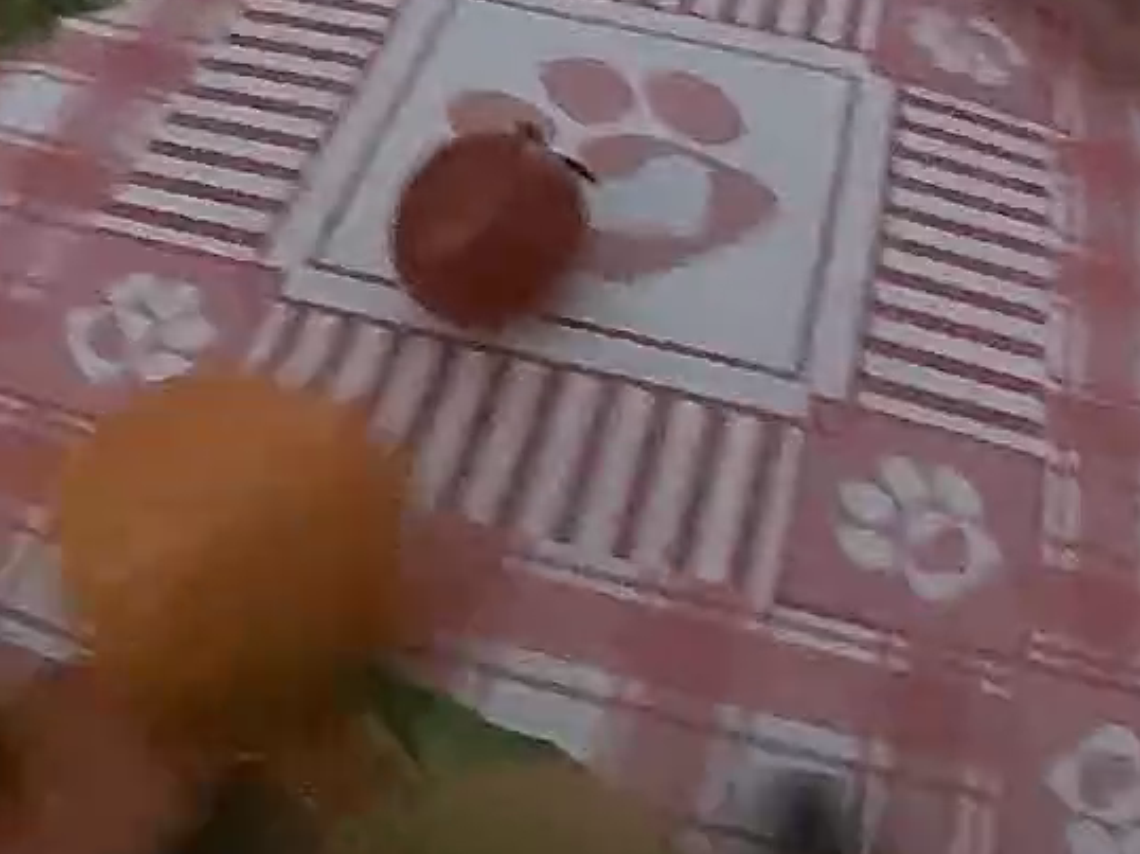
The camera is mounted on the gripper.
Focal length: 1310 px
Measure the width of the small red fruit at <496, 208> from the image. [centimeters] Approximately 2.3 cm.
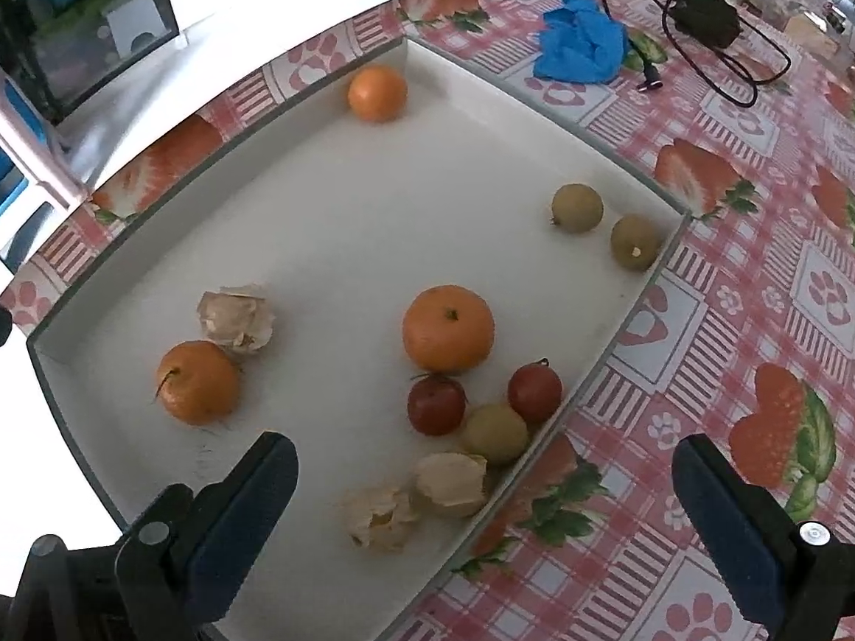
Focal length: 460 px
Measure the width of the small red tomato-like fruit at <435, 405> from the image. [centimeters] Approximately 2.4 cm.
